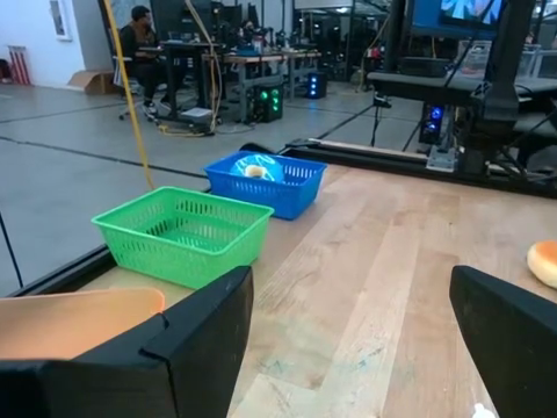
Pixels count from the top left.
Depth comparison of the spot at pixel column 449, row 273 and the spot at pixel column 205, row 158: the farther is the spot at pixel column 205, row 158.
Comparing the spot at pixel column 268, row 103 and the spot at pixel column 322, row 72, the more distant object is the spot at pixel column 322, row 72.
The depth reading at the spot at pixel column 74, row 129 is 4.11 m.
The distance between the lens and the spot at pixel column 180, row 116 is 3.99 m.
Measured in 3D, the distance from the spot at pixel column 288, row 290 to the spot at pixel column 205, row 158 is 3.05 m.
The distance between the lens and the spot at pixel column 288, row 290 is 0.38 m.
